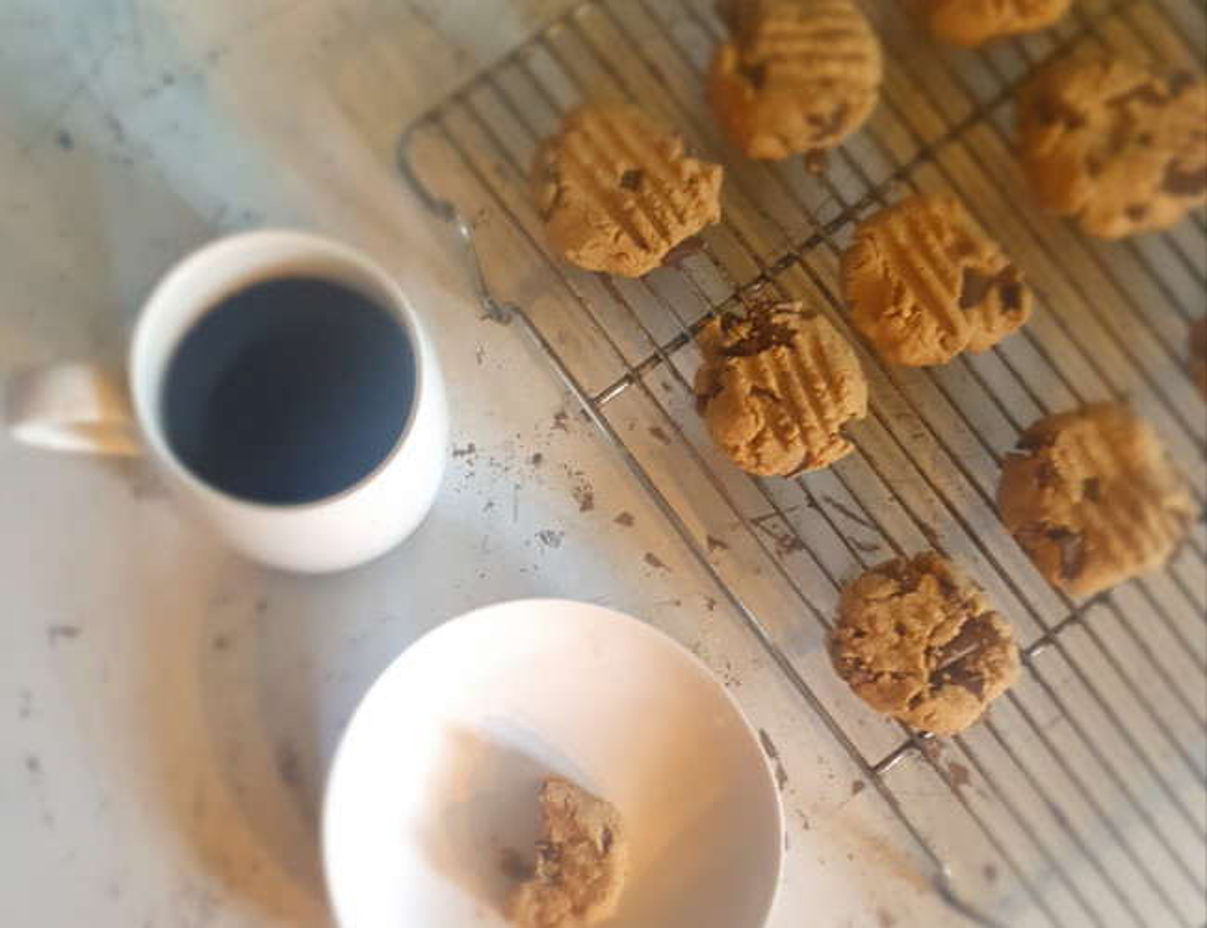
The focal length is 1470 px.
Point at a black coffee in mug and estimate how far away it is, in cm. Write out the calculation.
Pixel: (288, 390)
Edge pixels: (166, 435), (411, 348)
Size in pixels = √((411 − 166)² + (435 − 348)²) = 260 px
True size ≈ 7.6 cm
Distance = focal length × true size ÷ size in pixels = 1470 × 7.6 ÷ 260 = 43.0 cm
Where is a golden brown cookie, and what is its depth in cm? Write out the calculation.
Pixel: (1092, 498)
Edge pixels: (1016, 444), (1172, 552)
Size in pixels = √((1172 − 1016)² + (552 − 444)²) = 190 px
True size ≈ 5.3 cm
Distance = focal length × true size ÷ size in pixels = 1470 × 5.3 ÷ 190 = 41.0 cm
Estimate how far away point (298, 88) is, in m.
0.50
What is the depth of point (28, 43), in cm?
49.2
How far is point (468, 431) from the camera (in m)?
0.48
